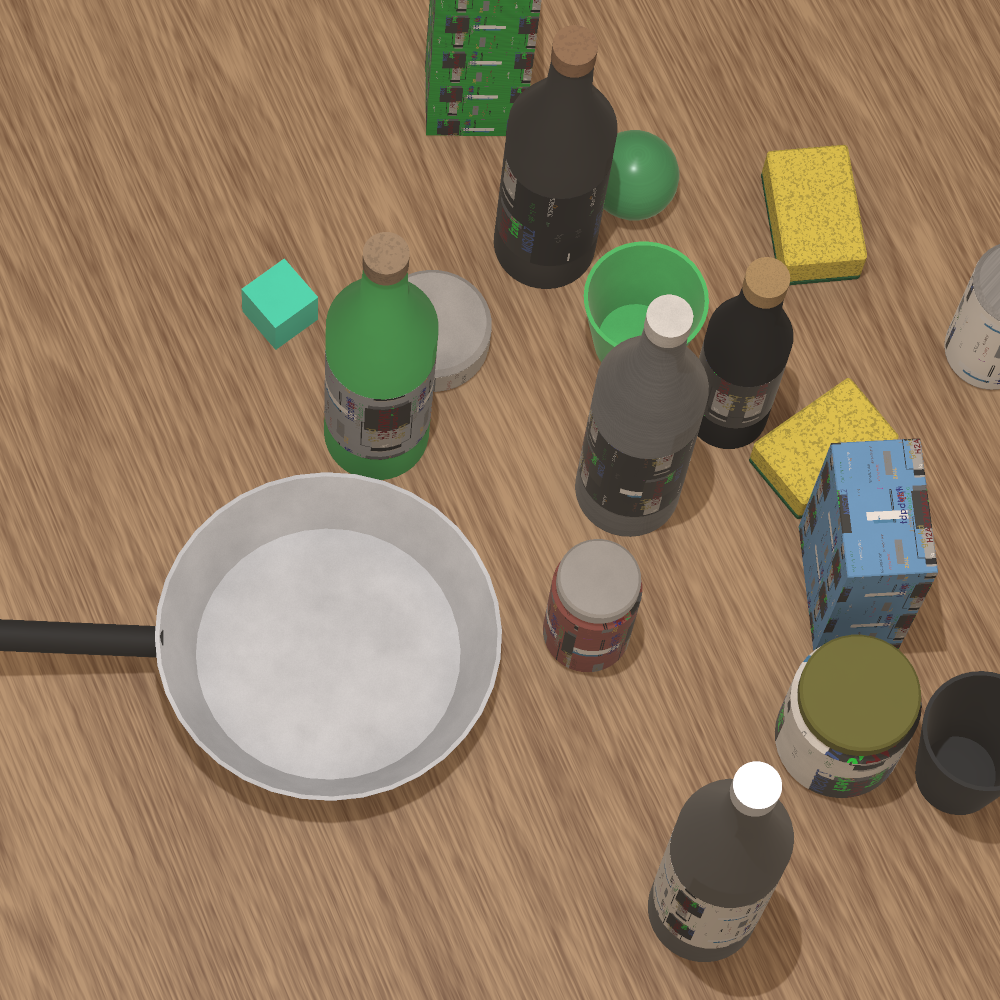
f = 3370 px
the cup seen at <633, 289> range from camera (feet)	8.1
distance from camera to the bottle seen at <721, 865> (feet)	6.9
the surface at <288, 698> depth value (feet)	7.7
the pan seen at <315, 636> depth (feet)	7.8
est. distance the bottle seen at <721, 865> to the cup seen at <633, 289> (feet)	1.7
